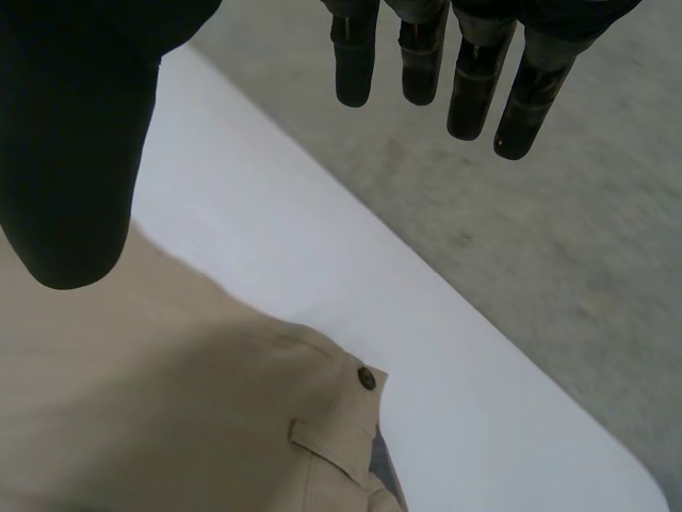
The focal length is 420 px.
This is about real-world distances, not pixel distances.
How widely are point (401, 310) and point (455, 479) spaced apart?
213mm

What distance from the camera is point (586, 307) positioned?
2.002 ft

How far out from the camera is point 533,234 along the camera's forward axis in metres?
0.63

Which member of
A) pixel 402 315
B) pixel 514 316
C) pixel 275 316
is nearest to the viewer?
pixel 275 316

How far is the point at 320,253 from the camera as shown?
541 millimetres

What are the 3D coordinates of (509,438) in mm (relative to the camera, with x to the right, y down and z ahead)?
(194, 210, 469)

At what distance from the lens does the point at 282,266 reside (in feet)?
1.57

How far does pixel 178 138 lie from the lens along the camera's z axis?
55.1 centimetres

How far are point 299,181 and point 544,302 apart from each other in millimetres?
421

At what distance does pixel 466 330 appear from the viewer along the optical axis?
0.61 metres

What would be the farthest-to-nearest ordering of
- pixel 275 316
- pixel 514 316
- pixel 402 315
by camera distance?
1. pixel 514 316
2. pixel 402 315
3. pixel 275 316

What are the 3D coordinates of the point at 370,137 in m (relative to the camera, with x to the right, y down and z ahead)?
(0.057, -0.199, 0.725)

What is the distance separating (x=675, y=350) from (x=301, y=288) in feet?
1.70

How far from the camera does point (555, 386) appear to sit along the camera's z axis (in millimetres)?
644

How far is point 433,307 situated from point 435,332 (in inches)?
2.31

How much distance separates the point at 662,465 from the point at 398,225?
20.61 inches

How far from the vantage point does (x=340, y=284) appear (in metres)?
0.51

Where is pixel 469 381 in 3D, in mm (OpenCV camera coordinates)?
(162, 158, 512)

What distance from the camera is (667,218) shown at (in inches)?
21.36

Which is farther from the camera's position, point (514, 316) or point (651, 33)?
point (514, 316)

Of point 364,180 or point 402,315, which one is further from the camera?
point 364,180

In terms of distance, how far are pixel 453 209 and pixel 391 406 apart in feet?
1.23

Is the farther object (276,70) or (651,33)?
(276,70)
